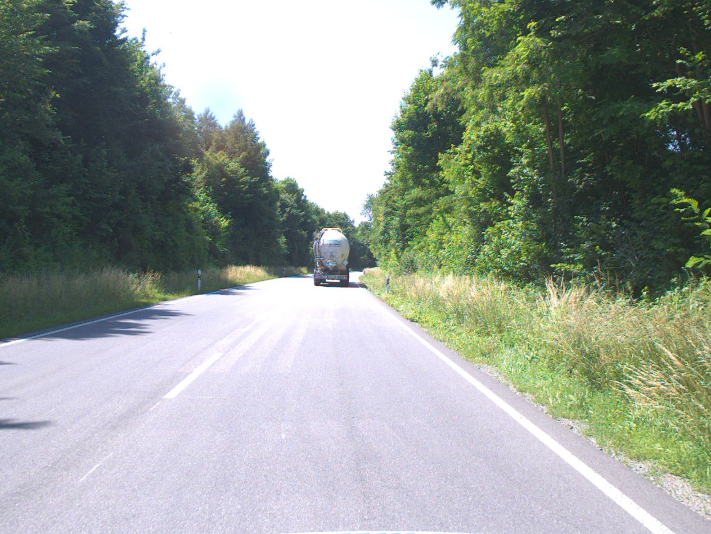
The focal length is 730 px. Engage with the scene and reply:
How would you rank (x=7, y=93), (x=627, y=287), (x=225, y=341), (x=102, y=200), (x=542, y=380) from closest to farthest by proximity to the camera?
1. (x=542, y=380)
2. (x=225, y=341)
3. (x=627, y=287)
4. (x=7, y=93)
5. (x=102, y=200)

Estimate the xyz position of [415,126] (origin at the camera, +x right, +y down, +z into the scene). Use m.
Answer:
(3.82, -8.60, 46.67)

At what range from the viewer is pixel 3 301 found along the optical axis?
16.1 metres

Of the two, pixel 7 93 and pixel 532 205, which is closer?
pixel 532 205

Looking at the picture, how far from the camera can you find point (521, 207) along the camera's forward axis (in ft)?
77.0

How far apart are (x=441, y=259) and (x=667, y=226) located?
2383 centimetres

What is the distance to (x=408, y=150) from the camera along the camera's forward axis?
46.1 m

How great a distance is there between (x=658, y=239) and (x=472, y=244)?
1895 cm

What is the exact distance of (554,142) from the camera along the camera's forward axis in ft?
73.0

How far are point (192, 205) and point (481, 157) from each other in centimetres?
2842

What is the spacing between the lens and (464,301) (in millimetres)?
17128

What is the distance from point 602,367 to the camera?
8.95 meters

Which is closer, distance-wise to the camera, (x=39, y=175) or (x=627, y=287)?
(x=627, y=287)

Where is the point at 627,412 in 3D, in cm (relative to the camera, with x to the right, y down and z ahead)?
(276, 141, 741)

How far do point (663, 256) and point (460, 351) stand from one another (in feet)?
16.2

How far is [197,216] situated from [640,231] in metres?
46.4

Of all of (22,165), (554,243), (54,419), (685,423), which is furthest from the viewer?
(22,165)

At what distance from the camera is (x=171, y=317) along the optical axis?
19487 mm

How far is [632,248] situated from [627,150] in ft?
13.5

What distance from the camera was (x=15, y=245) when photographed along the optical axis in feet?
83.4

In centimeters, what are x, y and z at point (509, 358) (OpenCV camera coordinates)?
(246, 139, 1165)

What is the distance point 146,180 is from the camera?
134ft

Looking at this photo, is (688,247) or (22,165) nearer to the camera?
(688,247)
